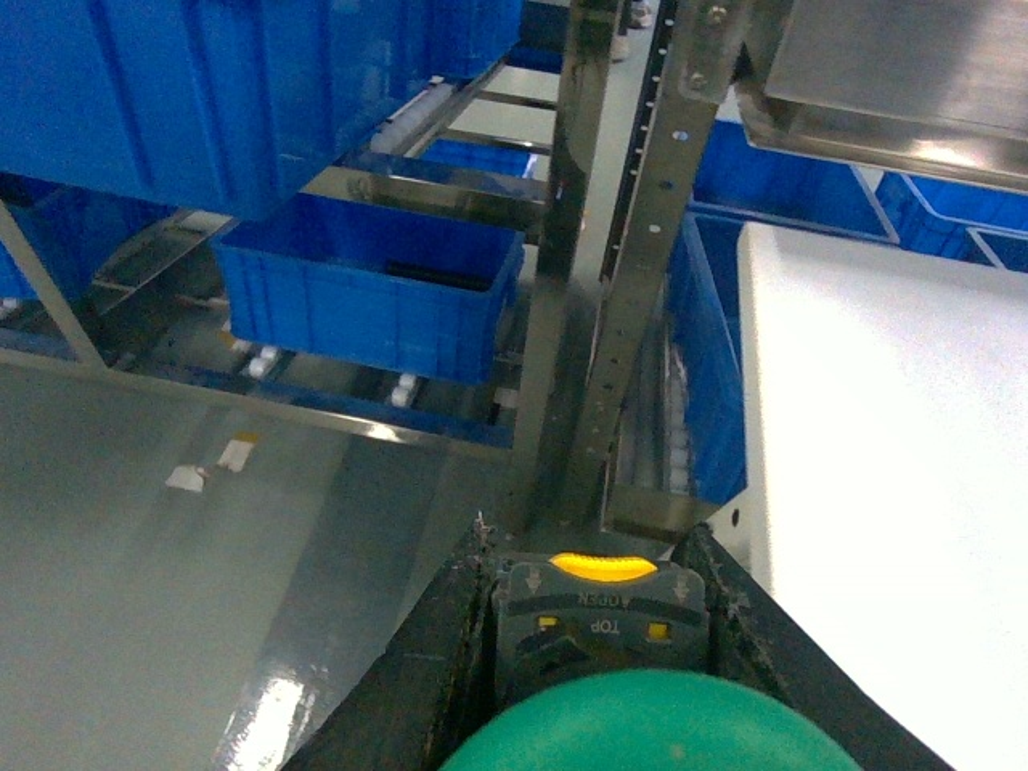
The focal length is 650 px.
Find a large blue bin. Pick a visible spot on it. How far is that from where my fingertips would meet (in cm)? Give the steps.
Where the fingertips would meet: at (582, 545), depth ≈ 10.1 cm
Large blue bin: at (394, 289), depth ≈ 89.8 cm
Forward = object depth - fingertip depth = 89.8 - 10.1 = 79.7 cm
Right of the fingertips ≈ -19.2 cm
Down from the fingertips ≈ -17.7 cm
Straight-line distance = √(forward² + right² + down²) = √(79.7² + (-19.2)² + (-17.7)²) = 83.9 cm
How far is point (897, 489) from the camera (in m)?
0.356
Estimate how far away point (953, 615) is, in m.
0.311
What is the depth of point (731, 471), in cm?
72.1
